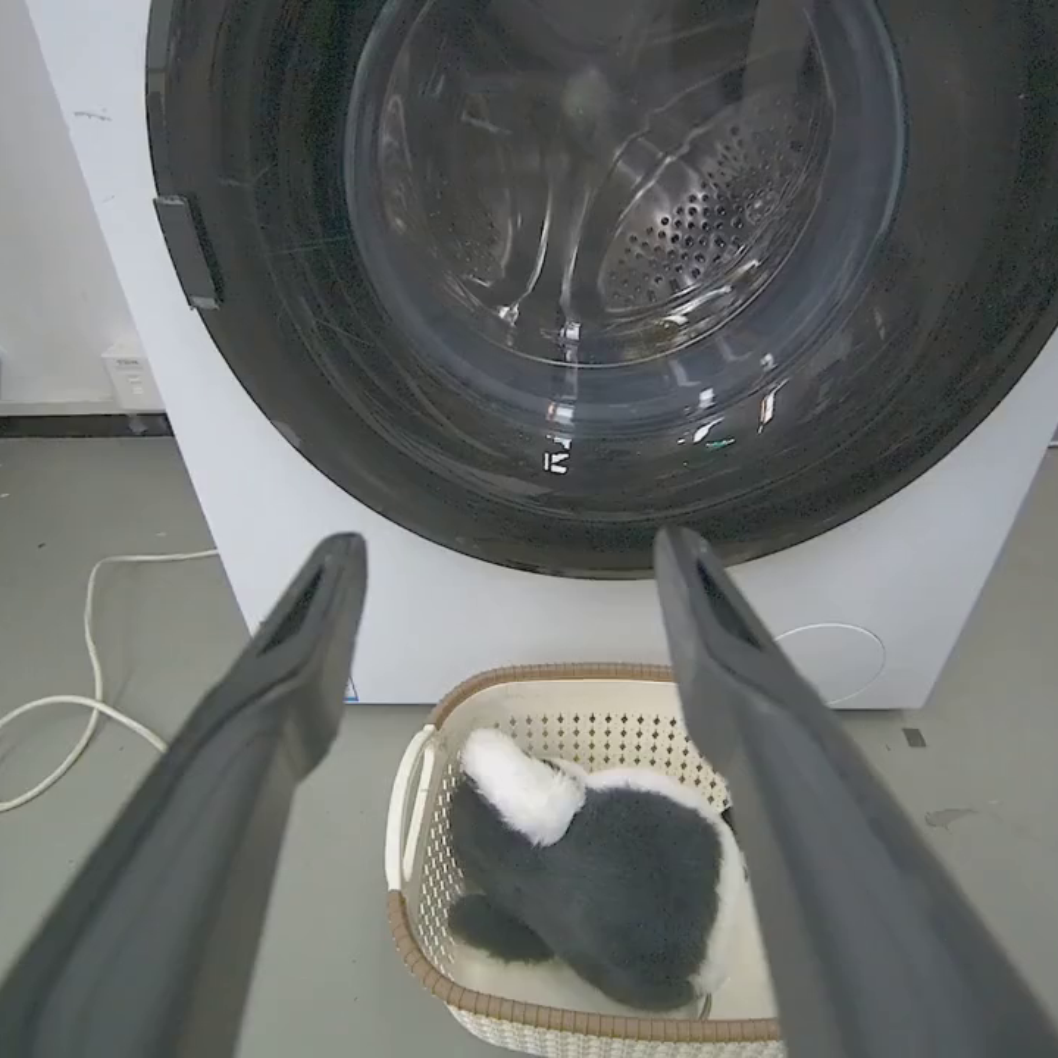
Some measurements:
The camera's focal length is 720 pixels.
Measured end to end, the black-and-white soft toy near (x=598, y=850) is approximately 0.207 m.
Measured across, the black-and-white soft toy near (x=598, y=850) comes to 0.132 m.
